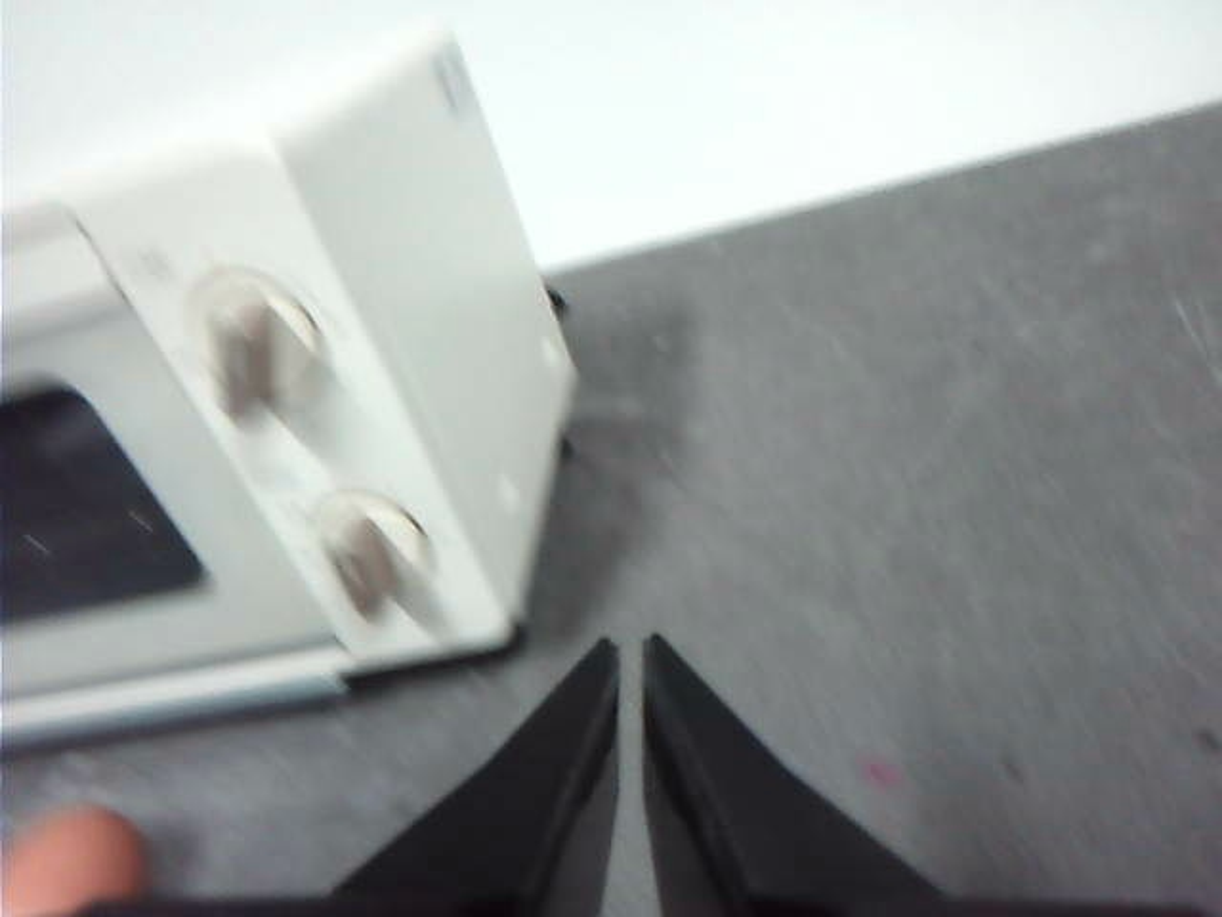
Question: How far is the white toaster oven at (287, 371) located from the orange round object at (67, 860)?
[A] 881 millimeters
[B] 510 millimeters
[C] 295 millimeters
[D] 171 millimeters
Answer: [D]

